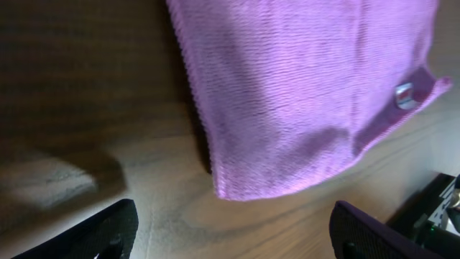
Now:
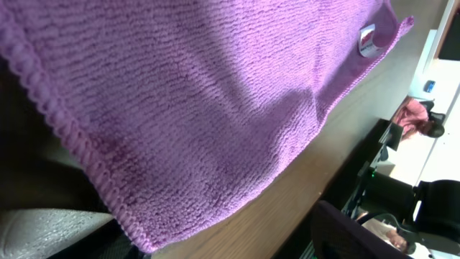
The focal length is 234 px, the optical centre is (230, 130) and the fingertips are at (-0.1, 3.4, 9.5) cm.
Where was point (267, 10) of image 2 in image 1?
[312, 66]
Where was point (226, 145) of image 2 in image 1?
[279, 150]
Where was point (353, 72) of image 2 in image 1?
[390, 120]
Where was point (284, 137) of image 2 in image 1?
[321, 156]
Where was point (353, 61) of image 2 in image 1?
[390, 112]
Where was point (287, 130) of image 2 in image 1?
[324, 151]
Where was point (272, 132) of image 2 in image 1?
[312, 151]
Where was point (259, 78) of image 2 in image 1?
[304, 111]
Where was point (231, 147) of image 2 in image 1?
[283, 152]
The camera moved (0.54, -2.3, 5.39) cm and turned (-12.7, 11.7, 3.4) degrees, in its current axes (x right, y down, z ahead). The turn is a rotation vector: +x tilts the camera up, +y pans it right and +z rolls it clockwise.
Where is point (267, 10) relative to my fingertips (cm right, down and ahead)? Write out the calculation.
Match in image 1: (312, 66)
Lens distortion: small
Corrected for the turn = (312, 66) rotated by (12.7, -11.7, -3.4) degrees = (260, 7)
Disparity in x = 260 − 267 = -7 px, too small to triangulate
Estimated depth ≈ 10.4 cm
Right of the camera = (x − centre x) × depth / focal length = (267 − 230) × 10.4 / 234 = 1.6 cm
Down from the camera = (y − centre y) × depth / focal length = (10 − 130) × 10.4 / 234 = -5.3 cm
From the fingertips = (right, down, depth) − fingertips = (1.6, -5.3, 10.4) − (-0.1, 3.4, 9.5) = (1.7, -8.7, 0.9) cm
Between the fingers? no
